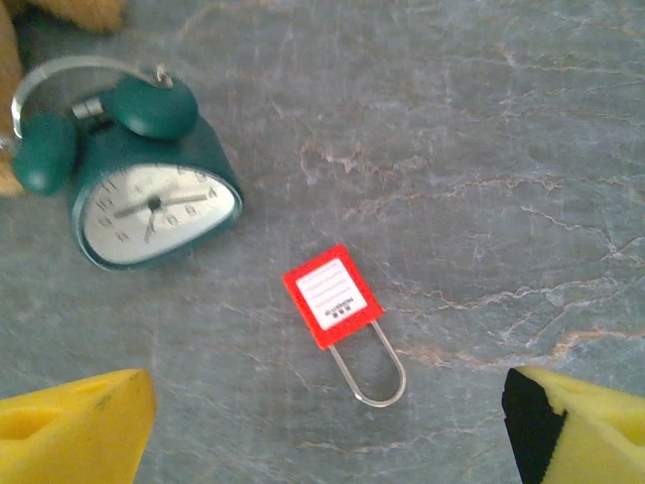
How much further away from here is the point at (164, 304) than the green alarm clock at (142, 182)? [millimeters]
About 41 mm.
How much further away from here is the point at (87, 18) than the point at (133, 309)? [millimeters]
About 39 mm.
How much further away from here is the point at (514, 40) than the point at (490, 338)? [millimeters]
About 52 mm.
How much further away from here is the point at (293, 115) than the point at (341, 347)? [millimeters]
About 41 mm.
